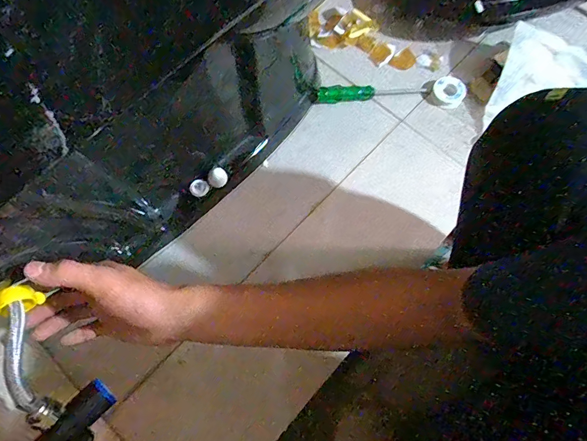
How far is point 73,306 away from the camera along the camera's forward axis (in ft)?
1.225

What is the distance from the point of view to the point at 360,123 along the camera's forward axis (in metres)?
0.635

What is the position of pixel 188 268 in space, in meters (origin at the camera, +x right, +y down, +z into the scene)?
(-0.142, 0.065, 0.528)

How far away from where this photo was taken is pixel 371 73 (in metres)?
0.655

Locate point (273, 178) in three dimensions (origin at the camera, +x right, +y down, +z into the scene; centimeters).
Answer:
(-3.0, -6.3, 57.7)

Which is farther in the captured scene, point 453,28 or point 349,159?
point 453,28

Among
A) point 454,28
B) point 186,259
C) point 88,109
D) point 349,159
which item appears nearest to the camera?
point 88,109

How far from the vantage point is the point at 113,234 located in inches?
19.06

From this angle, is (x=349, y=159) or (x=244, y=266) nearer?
(x=244, y=266)

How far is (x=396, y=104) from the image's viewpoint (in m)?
0.639

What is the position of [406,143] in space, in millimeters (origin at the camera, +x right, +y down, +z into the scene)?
(179, -121, 612)

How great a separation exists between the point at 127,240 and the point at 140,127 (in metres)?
0.143

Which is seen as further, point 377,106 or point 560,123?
point 377,106

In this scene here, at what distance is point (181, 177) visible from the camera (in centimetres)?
52.2

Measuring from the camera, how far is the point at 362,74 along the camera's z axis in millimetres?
656

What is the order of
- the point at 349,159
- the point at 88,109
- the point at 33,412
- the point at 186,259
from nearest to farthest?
the point at 33,412 → the point at 88,109 → the point at 186,259 → the point at 349,159

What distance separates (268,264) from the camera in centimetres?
55.2

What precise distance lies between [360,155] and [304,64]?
0.549 feet

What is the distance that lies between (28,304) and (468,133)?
626mm

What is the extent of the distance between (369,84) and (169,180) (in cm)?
36.3

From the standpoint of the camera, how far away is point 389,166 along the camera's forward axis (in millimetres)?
621

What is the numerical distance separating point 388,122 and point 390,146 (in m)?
0.053

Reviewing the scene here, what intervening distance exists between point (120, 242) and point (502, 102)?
603 millimetres
